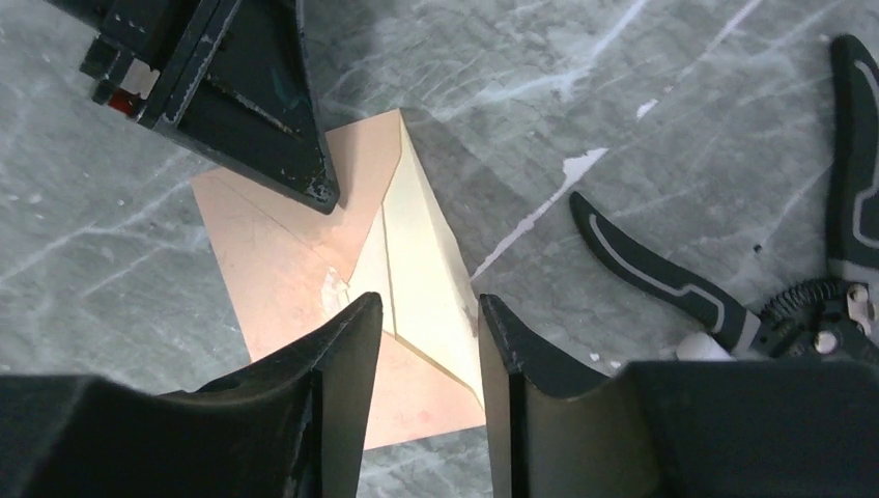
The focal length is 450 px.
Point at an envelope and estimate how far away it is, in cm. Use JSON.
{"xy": [303, 258], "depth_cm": 22.6}
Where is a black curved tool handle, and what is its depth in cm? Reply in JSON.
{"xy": [852, 199], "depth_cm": 18.7}
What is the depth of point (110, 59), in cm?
12.3
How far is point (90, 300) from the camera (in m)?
0.244
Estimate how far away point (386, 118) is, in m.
0.211
